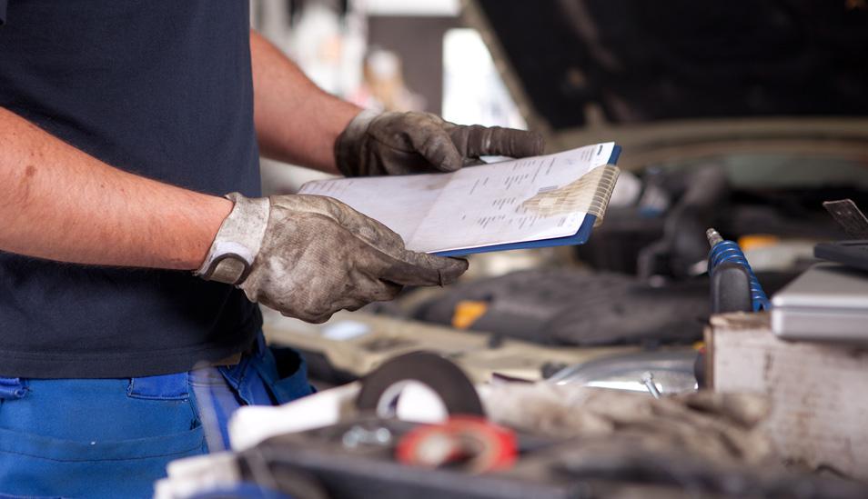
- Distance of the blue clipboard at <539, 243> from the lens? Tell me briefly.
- The depth is 3.7ft.
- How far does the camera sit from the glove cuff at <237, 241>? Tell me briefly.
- I'd estimate 3.9ft.
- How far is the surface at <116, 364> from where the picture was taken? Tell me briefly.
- 4.2ft.
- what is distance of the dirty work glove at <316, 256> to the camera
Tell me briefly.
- 4.0ft, roughly.
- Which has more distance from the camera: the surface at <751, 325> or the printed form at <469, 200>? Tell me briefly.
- the printed form at <469, 200>
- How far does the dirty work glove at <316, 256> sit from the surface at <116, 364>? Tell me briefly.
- About 0.8ft, straight-line.
